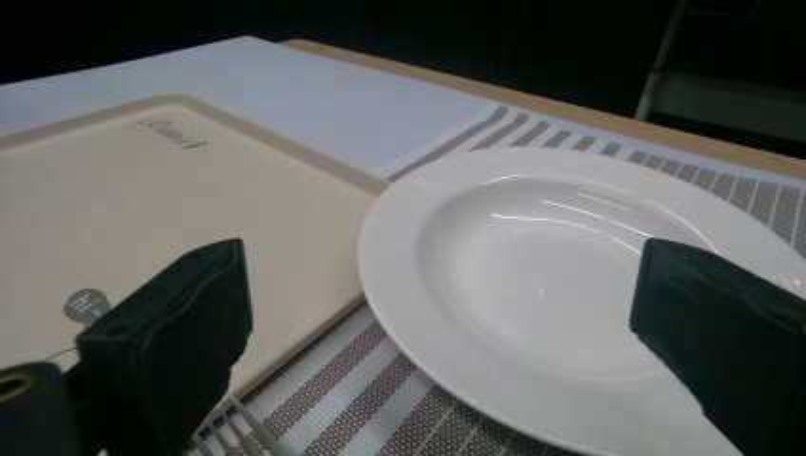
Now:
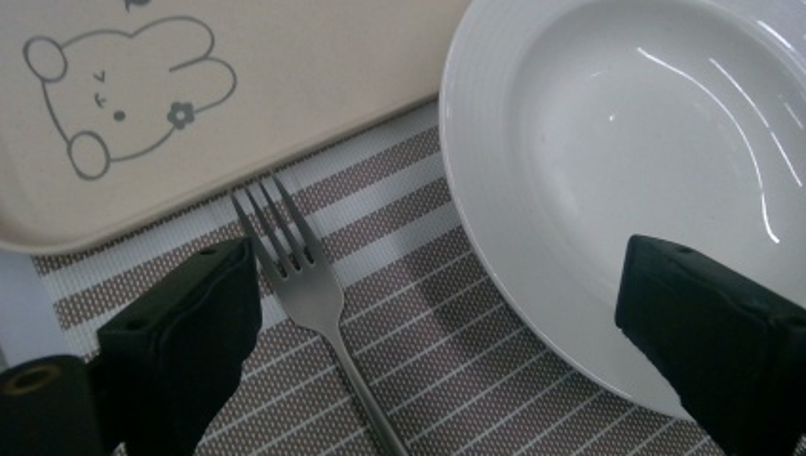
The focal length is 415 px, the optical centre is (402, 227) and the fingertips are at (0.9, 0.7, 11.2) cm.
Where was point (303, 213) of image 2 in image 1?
[274, 439]
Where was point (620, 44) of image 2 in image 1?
[482, 216]
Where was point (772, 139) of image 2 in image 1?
[634, 231]
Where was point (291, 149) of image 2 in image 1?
[252, 374]
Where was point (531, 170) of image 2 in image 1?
[466, 318]
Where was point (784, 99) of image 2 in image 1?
[619, 205]
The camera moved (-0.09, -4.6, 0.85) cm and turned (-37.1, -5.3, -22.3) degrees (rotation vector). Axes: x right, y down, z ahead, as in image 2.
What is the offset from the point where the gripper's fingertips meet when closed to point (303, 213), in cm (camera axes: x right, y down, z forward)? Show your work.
In image 1: (274, 439)
Lens distortion: small
Without the rotation = (274, 439) rotated by (37.1, 5.3, 22.3) degrees = (308, 107)
Shift in y = 107 - 213 = -106 px
Pixels from centre = 107 - 227 = -120 px
Depth = (focal length · move down - pixels from centre · move ahead) / shift = (415 · (-4.6) - (-120) · 0.85) / (-106) = (-1909 - (-102)) / (-106) = -1807 / (-106) = 17.0 cm
Right of the camera = (x - centre x) · depth / focal length = (303 - 402) · 17.0 / 415 = -4.1 cm
Down from the camera = (y - centre y) · depth / focal length = (213 - 227) · 17.0 / 415 = -0.6 cm
Offset = (right, down, depth) - fingertips = (-4.1, -0.6, 17.0) - (0.9, 0.7, 11.2) = (-5.0, -1.3, 5.8) cm
If I closed now, would that point be between the fingertips? no
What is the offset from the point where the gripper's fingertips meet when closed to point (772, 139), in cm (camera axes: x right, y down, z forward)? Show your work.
In image 1: (634, 231)
Lens distortion: small
Without the rotation = (634, 231) rotated by (37.1, 5.3, 22.3) degrees = (764, 51)
Shift in y = 51 - 139 = -88 px
Pixels from centre = 51 - 227 = -176 px
Depth = (focal length · move down - pixels from centre · move ahead) / shift = (415 · (-4.6) - (-176) · 0.85) / (-88) = (-1909 - (-149.6)) / (-88) = -1759.4 / (-88) = 20.0 cm
Right of the camera ≈ 18.1 cm
Down from the camera ≈ -4.3 cm
Offset = (right, down, depth) - fingertips = (18.1, -4.3, 20.0) - (0.9, 0.7, 11.2) = (17.2, -5.0, 8.8) cm
If I closed now, would that point be between the fingertips? no
